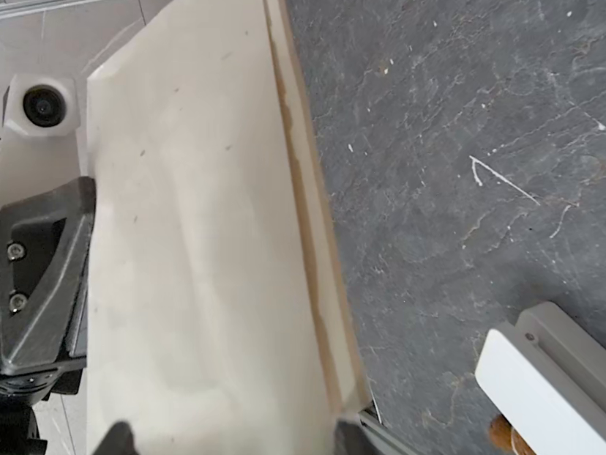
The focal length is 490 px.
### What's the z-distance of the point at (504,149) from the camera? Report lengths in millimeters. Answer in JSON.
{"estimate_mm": 403}

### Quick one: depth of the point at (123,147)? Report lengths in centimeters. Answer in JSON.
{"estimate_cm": 16.4}

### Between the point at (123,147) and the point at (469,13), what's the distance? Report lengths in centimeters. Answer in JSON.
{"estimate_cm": 32.1}

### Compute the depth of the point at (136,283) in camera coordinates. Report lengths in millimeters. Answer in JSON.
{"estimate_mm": 153}

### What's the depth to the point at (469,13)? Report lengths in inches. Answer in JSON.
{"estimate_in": 15.2}

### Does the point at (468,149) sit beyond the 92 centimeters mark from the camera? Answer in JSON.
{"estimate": false}

